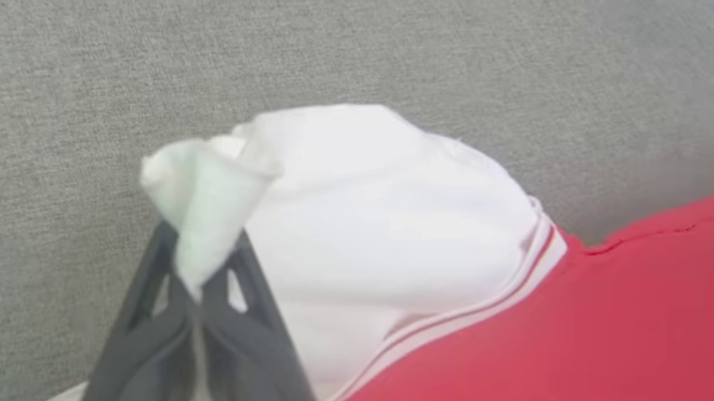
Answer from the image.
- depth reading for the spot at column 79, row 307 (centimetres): 18.6
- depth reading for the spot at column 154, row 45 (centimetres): 24.5
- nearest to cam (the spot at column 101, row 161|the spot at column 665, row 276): spot at column 101, row 161
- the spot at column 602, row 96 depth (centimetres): 36.4
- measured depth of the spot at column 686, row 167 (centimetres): 37.0
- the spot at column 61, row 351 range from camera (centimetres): 17.8
